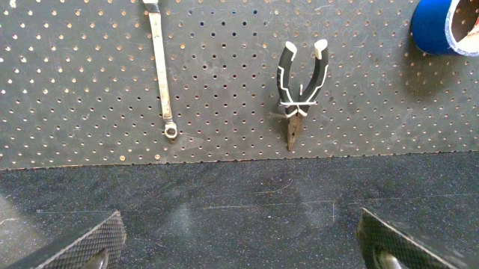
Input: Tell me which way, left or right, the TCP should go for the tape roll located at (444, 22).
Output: right
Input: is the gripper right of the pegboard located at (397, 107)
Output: no
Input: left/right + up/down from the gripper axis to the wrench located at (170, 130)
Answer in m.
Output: left by 0.108 m, down by 0.075 m
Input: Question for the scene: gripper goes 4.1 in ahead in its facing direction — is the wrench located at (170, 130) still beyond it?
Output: yes
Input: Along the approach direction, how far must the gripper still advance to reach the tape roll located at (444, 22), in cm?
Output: 23.4 cm
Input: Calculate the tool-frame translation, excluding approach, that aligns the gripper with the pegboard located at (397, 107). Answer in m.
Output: right by 0.223 m, down by 0.049 m
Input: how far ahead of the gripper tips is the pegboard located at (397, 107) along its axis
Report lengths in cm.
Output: 28.1 cm
